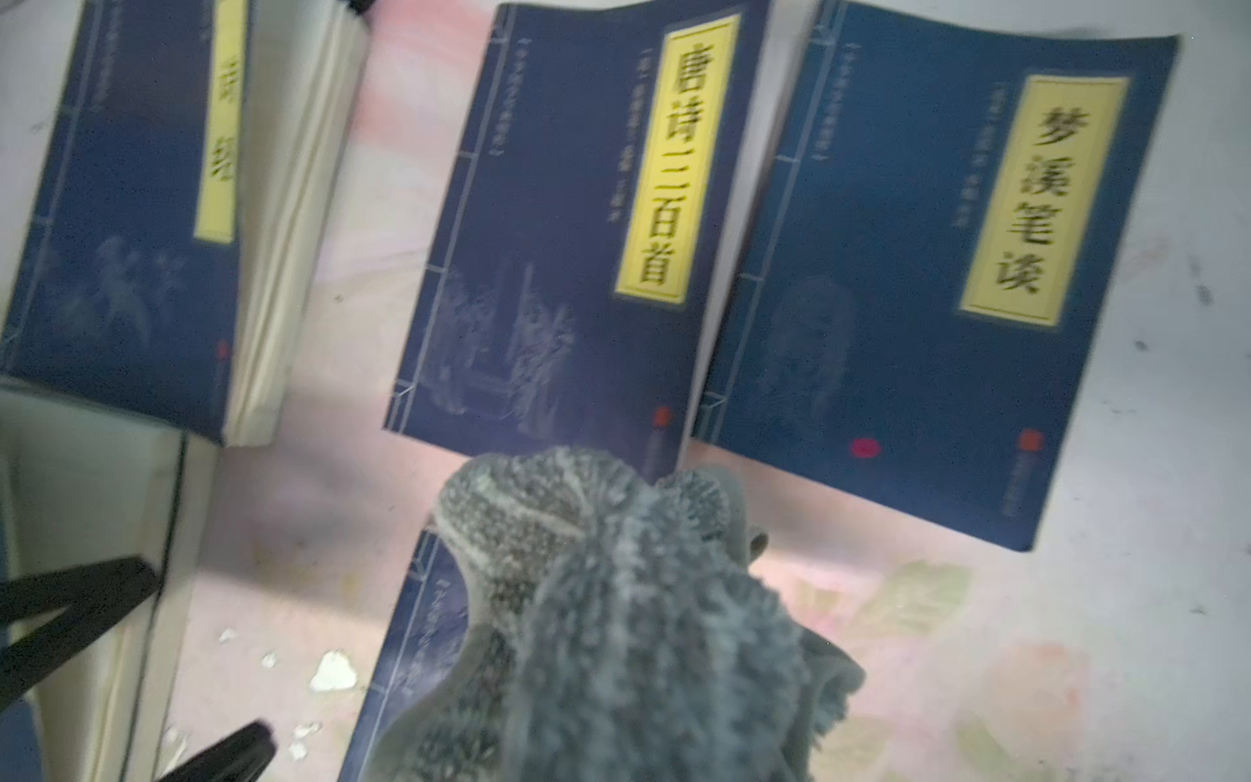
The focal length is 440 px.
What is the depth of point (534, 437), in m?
0.190
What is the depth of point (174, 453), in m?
0.190
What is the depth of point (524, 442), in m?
0.190
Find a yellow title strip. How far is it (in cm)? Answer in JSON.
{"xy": [219, 172], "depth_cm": 19.0}
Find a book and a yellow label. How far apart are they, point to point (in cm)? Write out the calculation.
Book: at (901, 354), depth ≈ 17.8 cm
Yellow label: at (1031, 237), depth ≈ 17.1 cm
Difference in the image plane ≈ 6.3 cm
Depth difference = 17.8 − 17.1 = 0.7 cm
Straight-line distance = √(difference in the image plane² + depth difference²) = √(6.3² + 0.7²) = 6.3 cm
